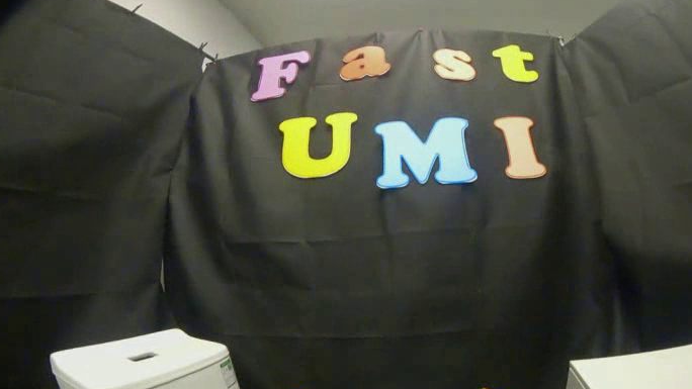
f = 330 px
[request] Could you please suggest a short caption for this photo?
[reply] Colourful letters on black cloth
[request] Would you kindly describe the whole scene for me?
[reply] Black cloth hangs across the background and along both sides, with pale wall and ceiling visible above it. Colourful letters on the cloth spell "Fast UMI" in two rows. White objects are partly visible in the lower left and lower right corners, the left one with a dark slot in its top.
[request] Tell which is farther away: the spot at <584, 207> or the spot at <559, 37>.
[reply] spot at <559, 37>
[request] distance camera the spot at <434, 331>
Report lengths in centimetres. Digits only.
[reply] 97.8
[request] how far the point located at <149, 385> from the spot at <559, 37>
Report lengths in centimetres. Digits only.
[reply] 202.3
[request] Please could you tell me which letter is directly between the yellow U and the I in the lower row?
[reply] The blue letter M is between them.
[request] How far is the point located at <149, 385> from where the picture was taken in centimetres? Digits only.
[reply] 35.7
